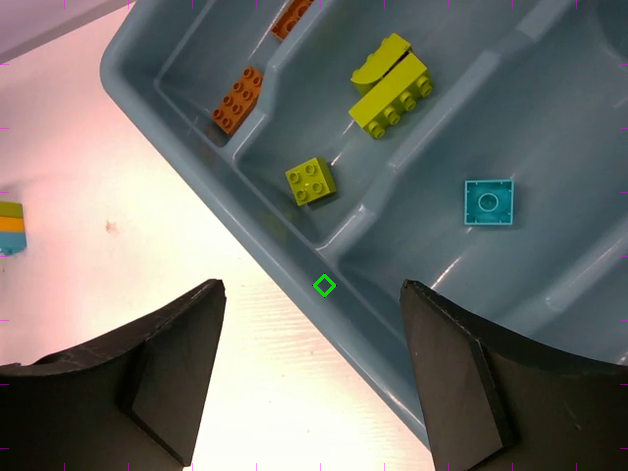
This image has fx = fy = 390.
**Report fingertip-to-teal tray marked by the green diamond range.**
107 mm

